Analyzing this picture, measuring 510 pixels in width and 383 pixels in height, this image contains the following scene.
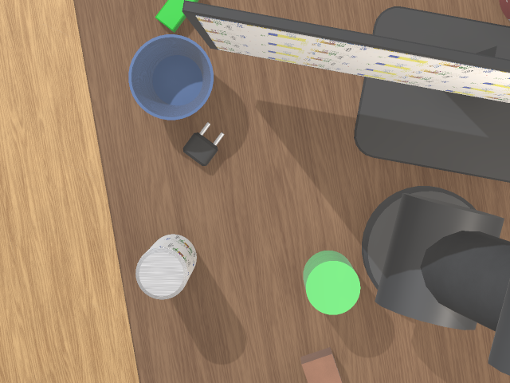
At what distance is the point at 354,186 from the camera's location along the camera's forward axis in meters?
1.157

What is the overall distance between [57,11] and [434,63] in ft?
4.669

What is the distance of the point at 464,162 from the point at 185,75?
1.072 ft

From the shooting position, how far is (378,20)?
1.134m

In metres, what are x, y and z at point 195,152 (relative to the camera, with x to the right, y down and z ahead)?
(-0.066, -0.044, 1.133)

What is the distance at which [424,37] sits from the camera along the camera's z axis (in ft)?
3.723

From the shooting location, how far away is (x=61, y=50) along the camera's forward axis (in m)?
2.044

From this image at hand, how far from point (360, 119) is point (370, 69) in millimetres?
217

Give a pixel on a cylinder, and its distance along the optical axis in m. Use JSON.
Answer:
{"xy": [331, 282], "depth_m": 1.075}

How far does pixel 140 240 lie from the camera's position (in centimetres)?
116.4

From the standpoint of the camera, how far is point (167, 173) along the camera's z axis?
1.158m

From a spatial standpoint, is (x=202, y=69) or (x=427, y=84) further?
(x=202, y=69)

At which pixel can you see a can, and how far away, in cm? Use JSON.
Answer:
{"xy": [166, 266], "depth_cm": 103.0}

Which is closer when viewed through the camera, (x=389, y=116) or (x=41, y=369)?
(x=389, y=116)

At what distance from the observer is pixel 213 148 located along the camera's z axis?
3.718 feet

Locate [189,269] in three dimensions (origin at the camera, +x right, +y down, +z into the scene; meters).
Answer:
(-0.068, 0.080, 1.052)

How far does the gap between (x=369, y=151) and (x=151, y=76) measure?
10.12 inches

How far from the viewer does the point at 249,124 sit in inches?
45.41

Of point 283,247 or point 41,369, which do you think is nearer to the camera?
point 283,247
